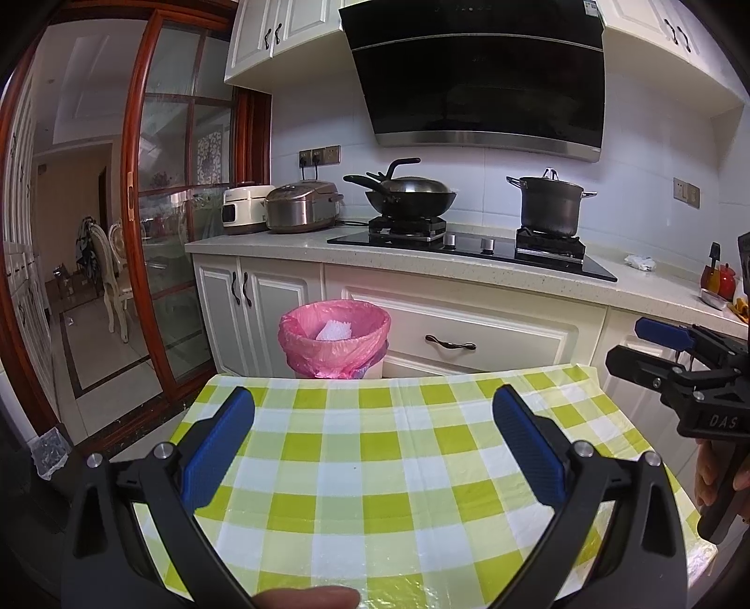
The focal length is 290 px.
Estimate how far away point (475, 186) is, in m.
1.053
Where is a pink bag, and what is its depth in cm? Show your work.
Location: (311, 358)
Endpoints: (278, 339), (386, 339)
Size in the image = 386 - 278 = 108 px
Real size ≈ 22.8 cm
Distance from the camera = focal length · real size / size in the image = 290 · 22.8 / 108 = 61.2 cm
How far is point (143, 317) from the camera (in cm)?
102.9
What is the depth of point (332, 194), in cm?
117.3
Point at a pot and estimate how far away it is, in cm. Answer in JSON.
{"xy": [551, 202], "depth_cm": 64.7}
